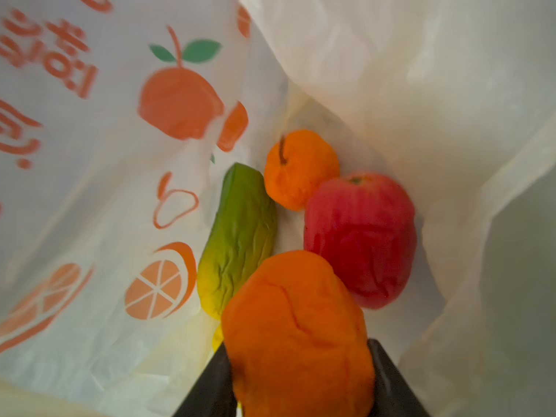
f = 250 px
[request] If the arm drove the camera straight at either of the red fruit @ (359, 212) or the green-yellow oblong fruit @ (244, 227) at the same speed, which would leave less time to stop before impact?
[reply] the red fruit
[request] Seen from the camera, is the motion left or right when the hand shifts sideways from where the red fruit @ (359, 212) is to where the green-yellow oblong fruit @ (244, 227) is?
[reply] left
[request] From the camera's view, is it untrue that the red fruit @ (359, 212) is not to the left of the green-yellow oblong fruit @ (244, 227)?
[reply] no
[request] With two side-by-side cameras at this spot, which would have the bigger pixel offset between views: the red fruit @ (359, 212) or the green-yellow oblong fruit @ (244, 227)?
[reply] the red fruit
